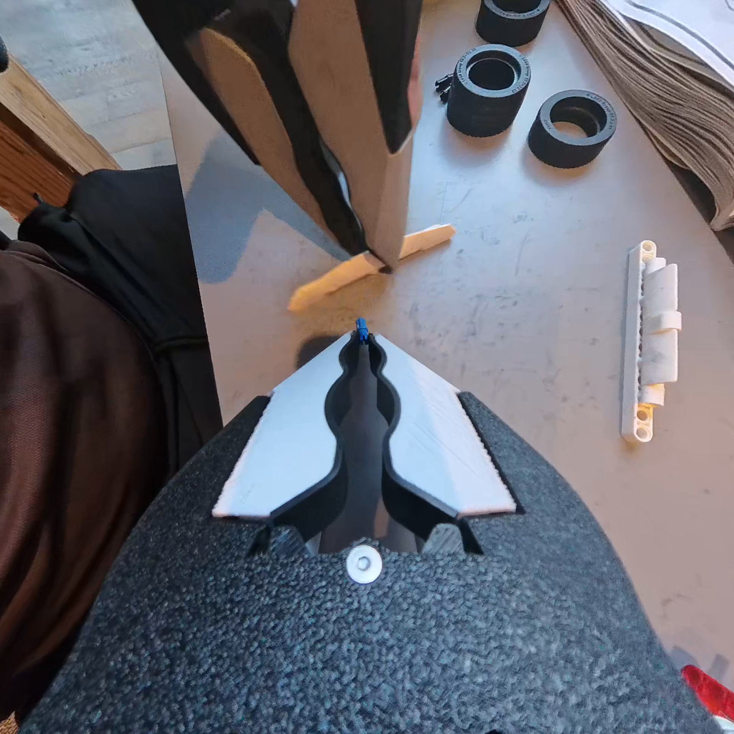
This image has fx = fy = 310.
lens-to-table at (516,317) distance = 160 mm
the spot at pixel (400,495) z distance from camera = 71 mm
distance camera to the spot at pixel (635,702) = 38 mm
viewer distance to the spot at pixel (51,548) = 166 mm
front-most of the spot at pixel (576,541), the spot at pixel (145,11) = the spot at pixel (576,541)
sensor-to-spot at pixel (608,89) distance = 194 mm
